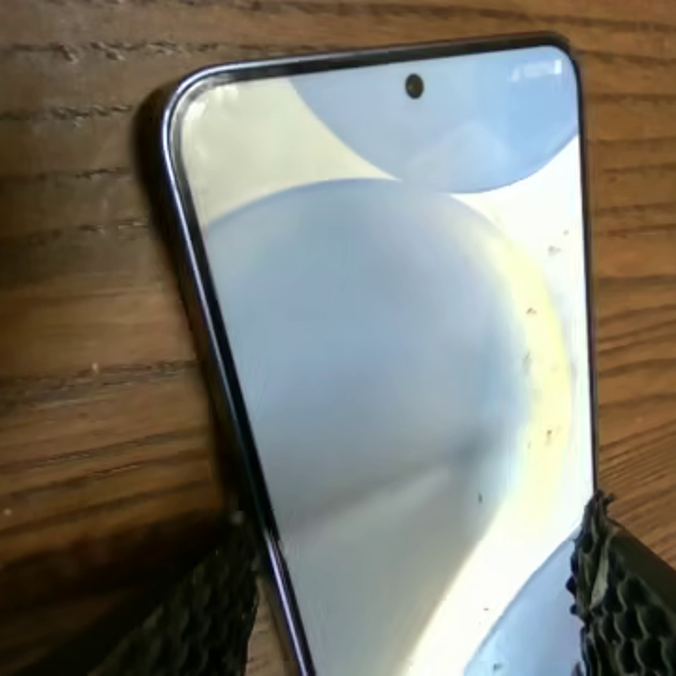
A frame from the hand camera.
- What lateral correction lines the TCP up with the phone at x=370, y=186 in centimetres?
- Left: 0.2 centimetres
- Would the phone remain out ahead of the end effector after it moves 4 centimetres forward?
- No
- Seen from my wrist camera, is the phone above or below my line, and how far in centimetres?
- Up: 5.3 centimetres
